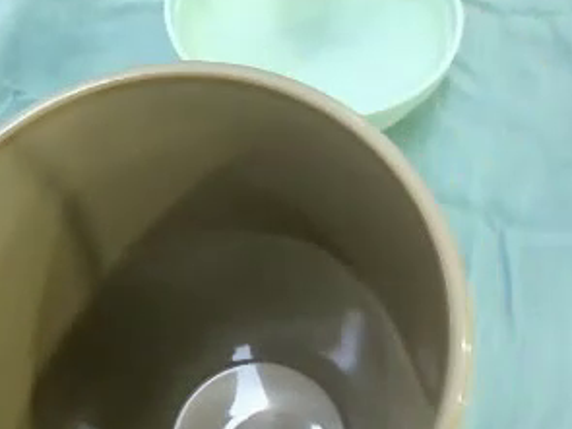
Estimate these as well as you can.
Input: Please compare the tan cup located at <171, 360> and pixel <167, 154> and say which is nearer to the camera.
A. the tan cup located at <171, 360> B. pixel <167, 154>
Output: B.
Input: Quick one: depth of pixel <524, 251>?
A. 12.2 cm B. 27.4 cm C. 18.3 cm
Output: B.
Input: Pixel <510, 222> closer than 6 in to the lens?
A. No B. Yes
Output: A.
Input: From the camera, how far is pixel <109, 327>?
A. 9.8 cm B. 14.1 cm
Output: B.
